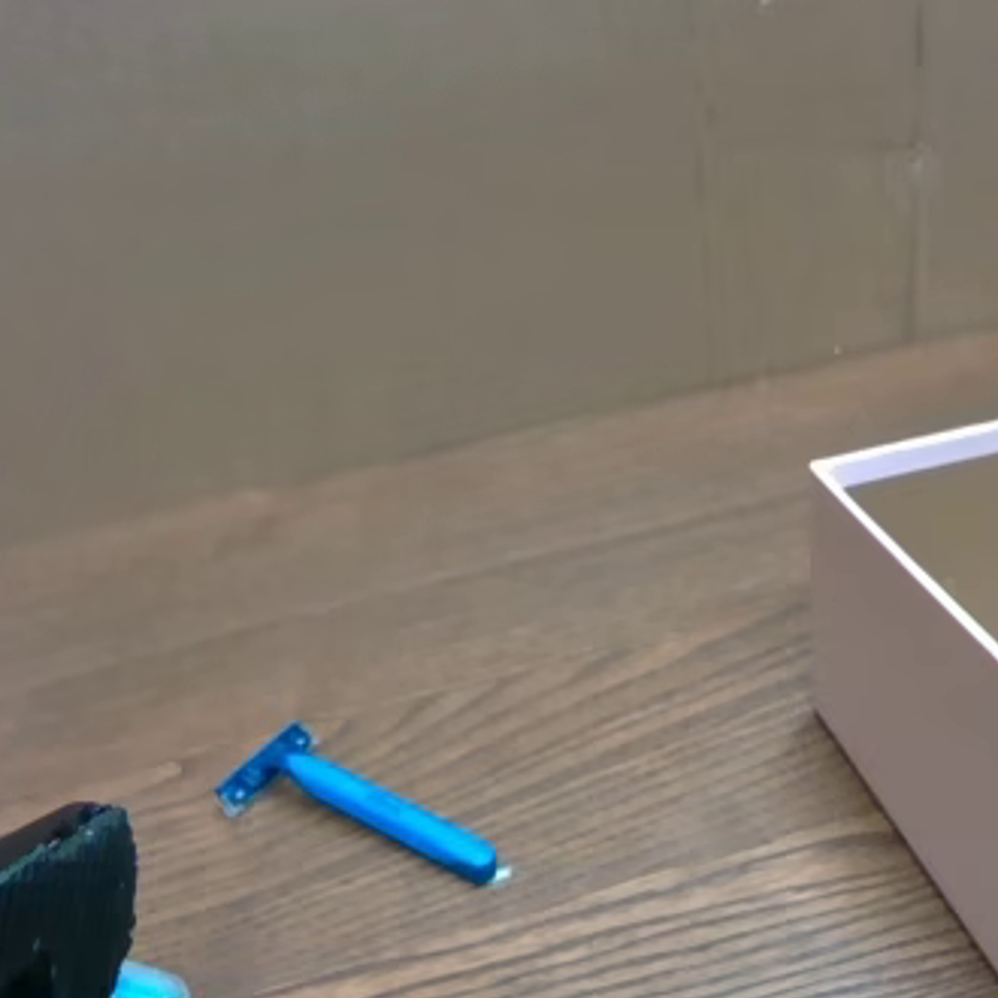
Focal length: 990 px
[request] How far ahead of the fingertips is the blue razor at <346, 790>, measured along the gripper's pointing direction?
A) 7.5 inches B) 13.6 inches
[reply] A
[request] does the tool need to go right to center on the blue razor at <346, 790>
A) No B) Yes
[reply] A
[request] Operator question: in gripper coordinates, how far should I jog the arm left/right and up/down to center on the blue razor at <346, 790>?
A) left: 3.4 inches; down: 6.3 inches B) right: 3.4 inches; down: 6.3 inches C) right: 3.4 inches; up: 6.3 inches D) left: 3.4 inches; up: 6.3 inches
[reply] A
